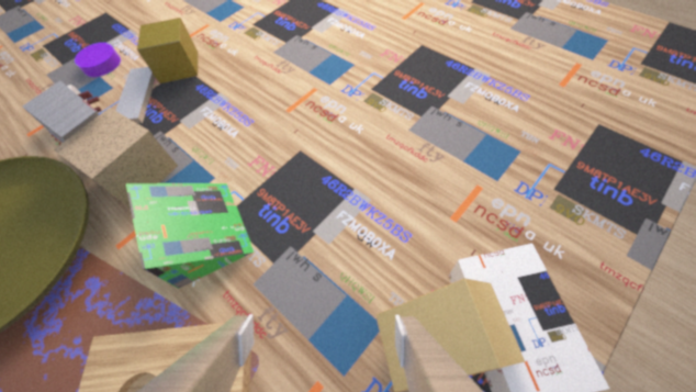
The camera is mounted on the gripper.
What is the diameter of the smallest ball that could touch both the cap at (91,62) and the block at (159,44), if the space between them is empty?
6.5 cm
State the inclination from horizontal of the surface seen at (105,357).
0°
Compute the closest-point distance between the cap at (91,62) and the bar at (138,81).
3.7 cm
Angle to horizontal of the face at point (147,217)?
37°
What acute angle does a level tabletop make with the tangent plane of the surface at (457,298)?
41°
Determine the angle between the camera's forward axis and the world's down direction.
31°
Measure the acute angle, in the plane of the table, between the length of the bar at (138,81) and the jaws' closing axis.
84°
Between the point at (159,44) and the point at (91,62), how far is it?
13.9 cm
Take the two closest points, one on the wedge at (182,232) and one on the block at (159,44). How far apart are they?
20.3 cm
